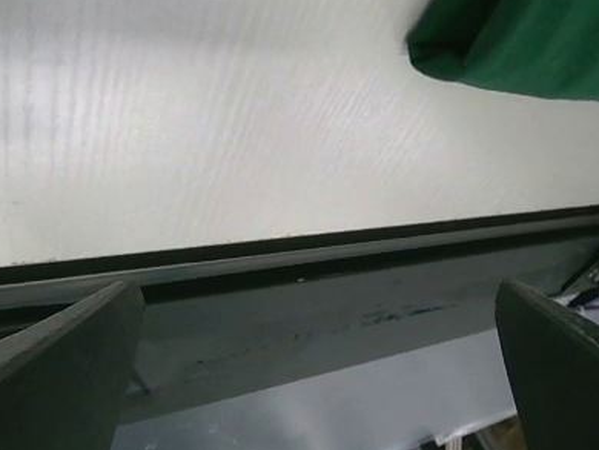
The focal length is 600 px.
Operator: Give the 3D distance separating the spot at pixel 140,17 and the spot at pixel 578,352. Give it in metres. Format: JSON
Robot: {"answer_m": 0.135}
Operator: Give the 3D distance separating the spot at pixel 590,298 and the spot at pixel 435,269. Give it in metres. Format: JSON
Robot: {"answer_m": 0.291}
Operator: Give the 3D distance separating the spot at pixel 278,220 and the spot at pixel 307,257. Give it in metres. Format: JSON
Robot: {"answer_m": 0.052}
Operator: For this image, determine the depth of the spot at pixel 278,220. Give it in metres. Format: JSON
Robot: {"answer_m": 0.269}
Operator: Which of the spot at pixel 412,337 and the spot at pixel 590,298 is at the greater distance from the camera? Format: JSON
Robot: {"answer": "spot at pixel 590,298"}
